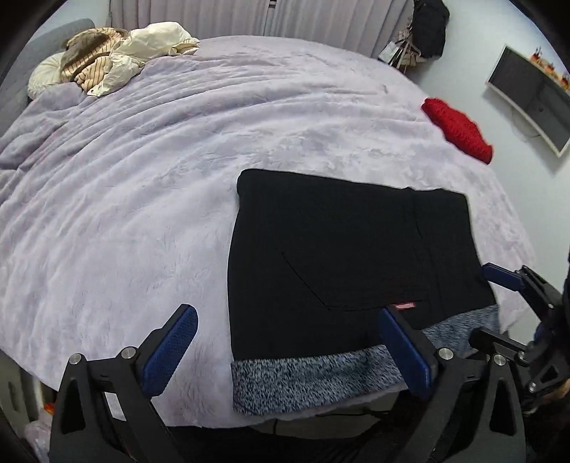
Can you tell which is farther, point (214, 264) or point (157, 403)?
point (214, 264)

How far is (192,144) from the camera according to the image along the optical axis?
10.92 inches

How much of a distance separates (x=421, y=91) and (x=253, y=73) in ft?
2.704

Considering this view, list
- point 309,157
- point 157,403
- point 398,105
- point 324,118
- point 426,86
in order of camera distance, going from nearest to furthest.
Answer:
point 157,403
point 309,157
point 324,118
point 398,105
point 426,86

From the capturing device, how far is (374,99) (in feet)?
1.504

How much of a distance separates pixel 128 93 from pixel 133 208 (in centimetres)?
47.9

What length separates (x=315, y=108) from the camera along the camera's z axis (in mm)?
368

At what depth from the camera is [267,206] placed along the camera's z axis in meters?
0.193

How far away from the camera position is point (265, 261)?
0.164m

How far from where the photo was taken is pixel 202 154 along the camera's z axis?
0.267 metres

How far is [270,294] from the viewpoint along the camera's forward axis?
0.150 metres

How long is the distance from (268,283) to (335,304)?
49mm

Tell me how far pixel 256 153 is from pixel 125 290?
22.8 centimetres

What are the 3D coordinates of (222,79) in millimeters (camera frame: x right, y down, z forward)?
(-151, -389, 402)

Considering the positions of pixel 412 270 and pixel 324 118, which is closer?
pixel 412 270

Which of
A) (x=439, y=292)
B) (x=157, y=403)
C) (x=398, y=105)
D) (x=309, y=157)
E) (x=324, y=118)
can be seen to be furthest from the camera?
(x=398, y=105)

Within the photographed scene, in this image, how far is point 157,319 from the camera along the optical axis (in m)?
0.149

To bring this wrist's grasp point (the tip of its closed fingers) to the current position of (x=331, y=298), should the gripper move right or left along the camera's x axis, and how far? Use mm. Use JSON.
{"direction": "right", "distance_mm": 33}

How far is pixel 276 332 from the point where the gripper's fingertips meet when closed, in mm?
24

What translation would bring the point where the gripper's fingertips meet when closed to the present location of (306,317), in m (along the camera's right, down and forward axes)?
(0.014, 0.015, 0.010)

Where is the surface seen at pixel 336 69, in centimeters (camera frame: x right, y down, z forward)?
(18.8, -64.7, 61.5)

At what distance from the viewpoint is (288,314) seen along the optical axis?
5.55 inches

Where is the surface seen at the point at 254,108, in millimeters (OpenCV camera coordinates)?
(-56, -245, 344)

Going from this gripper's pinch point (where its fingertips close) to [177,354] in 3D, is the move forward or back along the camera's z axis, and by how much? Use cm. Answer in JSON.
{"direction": "back", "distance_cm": 4.5}

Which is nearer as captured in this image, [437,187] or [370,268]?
[370,268]

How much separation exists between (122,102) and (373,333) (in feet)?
2.089

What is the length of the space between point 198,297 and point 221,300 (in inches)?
0.78
